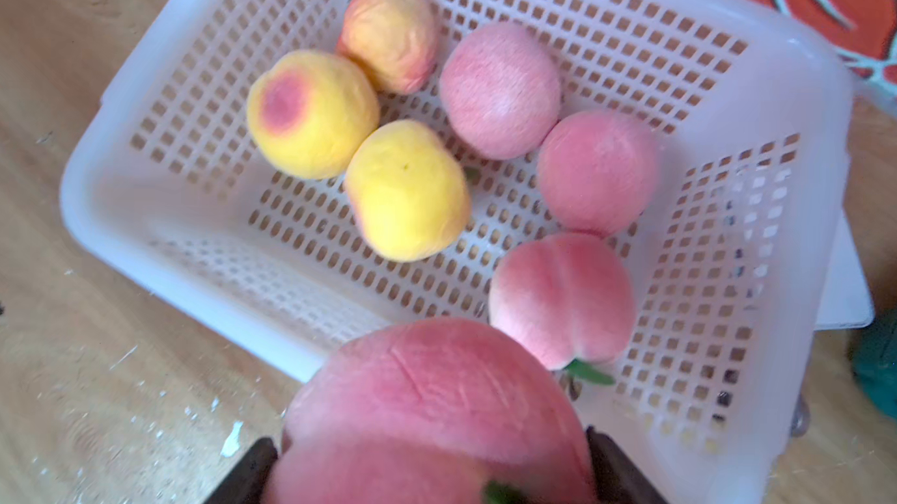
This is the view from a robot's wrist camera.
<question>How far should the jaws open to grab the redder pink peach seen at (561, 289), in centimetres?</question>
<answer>7.6 cm</answer>
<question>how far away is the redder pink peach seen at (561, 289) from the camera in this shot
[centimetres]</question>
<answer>22.9 cm</answer>
